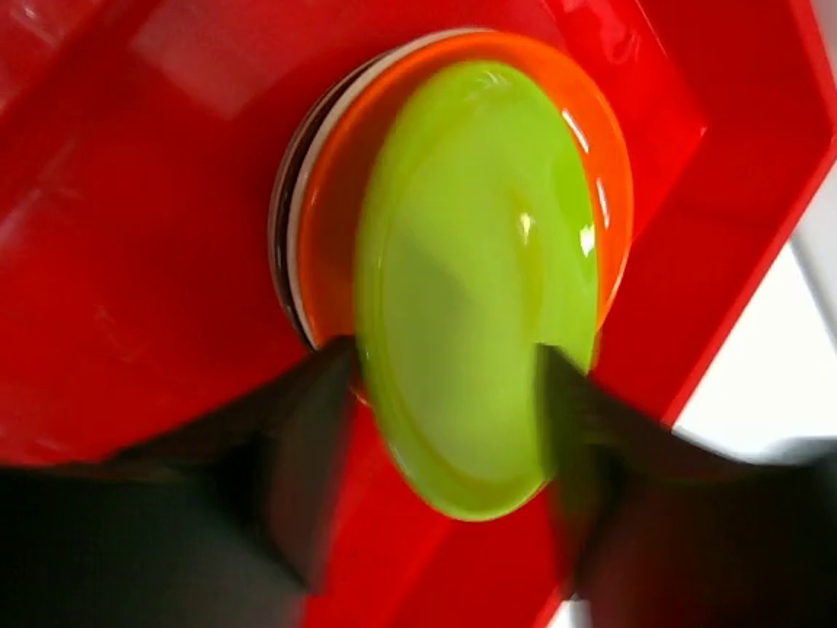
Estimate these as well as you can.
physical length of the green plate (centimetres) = 13
